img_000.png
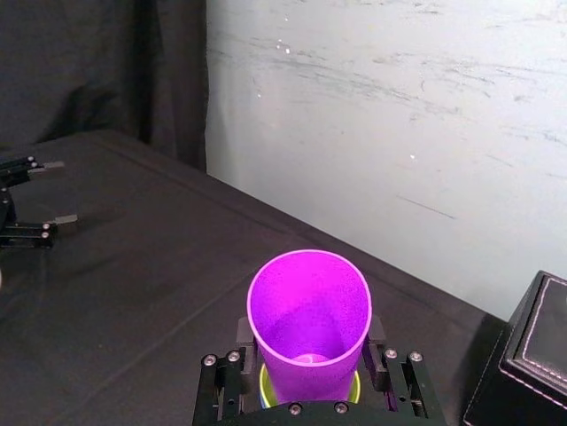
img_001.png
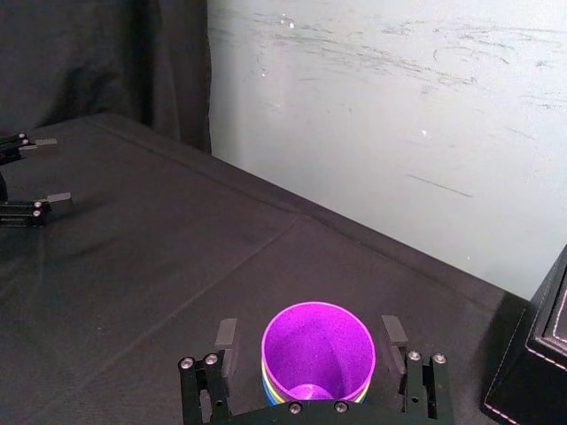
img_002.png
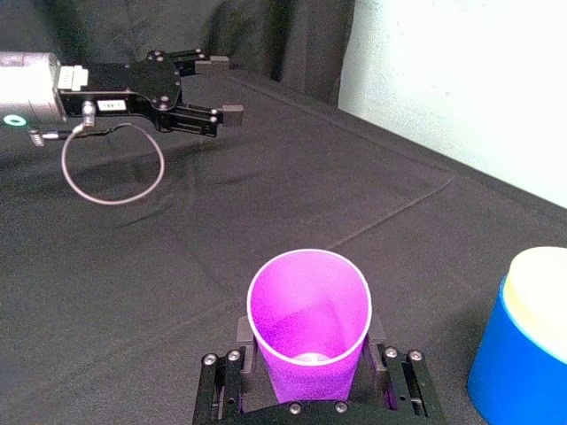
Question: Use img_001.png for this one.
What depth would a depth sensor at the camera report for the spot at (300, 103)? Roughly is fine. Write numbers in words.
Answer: thirty inches

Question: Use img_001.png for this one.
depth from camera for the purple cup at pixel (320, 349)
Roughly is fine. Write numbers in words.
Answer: ten inches

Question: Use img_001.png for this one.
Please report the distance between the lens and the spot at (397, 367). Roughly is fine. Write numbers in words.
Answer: six inches

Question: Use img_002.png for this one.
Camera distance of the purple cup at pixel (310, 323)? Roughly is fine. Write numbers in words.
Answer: eight inches

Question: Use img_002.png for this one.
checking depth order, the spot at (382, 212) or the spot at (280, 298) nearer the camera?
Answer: the spot at (280, 298)

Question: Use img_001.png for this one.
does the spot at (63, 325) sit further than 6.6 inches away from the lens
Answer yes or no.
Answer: yes

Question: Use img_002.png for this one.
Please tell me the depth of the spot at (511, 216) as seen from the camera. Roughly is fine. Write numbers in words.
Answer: fourteen inches

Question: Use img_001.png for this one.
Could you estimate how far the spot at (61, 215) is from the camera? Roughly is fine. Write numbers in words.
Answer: eighteen inches

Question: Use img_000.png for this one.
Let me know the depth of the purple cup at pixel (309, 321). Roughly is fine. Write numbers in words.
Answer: eight inches

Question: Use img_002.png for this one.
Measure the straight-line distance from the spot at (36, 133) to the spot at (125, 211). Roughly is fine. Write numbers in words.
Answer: four inches

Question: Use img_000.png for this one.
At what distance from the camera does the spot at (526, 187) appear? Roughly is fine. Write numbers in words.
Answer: twenty-one inches

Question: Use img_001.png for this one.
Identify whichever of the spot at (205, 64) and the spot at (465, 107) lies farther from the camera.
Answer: the spot at (205, 64)

